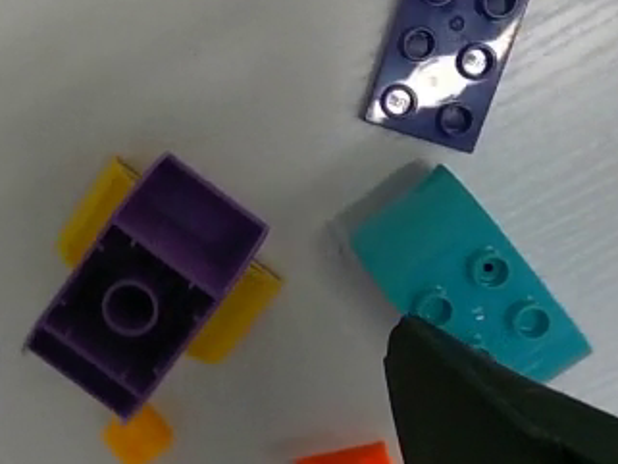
**Starting from the purple lego @ [178, 243], which way in the image do you go to reach the yellow brick @ [139, 439]: up or down?**
Down

**hey, quick one: which side does the purple lego @ [178, 243] need to scoot toward to be centred horizontally in the picture?**
Right

**Fingers open to 0.6 inches. Is the purple lego @ [178, 243] too wide for them? Yes or no?**
Yes

